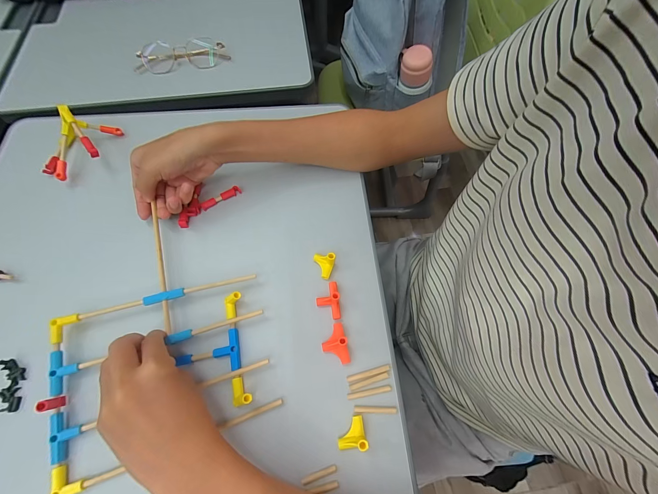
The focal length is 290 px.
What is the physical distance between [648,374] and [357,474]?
0.757 feet

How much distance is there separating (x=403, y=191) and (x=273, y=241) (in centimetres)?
82.1

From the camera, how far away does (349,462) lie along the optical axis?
26.7cm

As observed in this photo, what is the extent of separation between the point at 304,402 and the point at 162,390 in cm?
13.2

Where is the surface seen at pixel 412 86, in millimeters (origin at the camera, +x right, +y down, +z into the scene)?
(193, -371, 663)

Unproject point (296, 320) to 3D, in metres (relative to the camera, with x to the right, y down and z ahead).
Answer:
(-0.036, 0.082, 0.319)

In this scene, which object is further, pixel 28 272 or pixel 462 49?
pixel 462 49

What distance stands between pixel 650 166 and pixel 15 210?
627 millimetres

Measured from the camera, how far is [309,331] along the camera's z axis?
1.034 feet

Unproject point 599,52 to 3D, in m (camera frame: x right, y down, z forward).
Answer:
(0.169, -0.121, 0.179)

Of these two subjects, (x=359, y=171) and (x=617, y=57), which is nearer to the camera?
(x=617, y=57)

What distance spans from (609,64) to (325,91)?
0.95 metres

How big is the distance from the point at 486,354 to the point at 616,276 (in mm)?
126

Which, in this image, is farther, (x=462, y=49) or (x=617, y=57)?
(x=462, y=49)

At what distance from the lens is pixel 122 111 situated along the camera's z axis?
454mm

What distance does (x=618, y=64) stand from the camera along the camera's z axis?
17.6 cm

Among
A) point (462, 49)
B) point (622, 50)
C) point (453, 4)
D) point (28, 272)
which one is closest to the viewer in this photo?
point (622, 50)

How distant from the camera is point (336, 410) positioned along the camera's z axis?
0.931 ft

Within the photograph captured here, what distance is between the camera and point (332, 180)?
15.73 inches

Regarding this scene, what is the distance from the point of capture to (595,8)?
181mm

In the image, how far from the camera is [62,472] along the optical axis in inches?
10.13

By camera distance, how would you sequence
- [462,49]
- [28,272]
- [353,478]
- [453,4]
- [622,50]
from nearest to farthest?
1. [622,50]
2. [353,478]
3. [28,272]
4. [453,4]
5. [462,49]

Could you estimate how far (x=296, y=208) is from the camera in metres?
0.38
